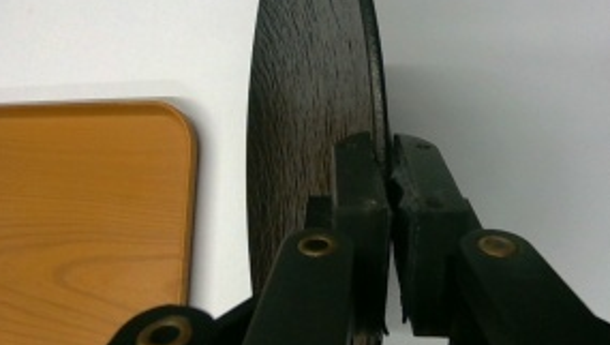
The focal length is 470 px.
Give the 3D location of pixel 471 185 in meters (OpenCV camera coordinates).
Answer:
(0.090, 0.007, 0.246)

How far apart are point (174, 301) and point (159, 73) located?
0.15 m

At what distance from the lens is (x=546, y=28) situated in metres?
0.23

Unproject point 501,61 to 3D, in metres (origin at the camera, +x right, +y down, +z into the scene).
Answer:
(0.107, -0.061, 0.242)

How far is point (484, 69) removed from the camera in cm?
24.6

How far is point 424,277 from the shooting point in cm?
7.7

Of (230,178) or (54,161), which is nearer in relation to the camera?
(230,178)

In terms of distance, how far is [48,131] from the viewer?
366 millimetres

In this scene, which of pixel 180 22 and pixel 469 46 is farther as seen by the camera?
pixel 180 22

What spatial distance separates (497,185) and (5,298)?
0.36 metres

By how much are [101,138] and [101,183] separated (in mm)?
32

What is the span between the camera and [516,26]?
239 mm

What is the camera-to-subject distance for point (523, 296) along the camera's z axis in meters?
0.06

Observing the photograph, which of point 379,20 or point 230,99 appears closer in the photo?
point 379,20

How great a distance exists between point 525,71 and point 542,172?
0.178ft

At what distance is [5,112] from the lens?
380 mm

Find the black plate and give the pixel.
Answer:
(311, 91)

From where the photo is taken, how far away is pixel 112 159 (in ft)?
1.11
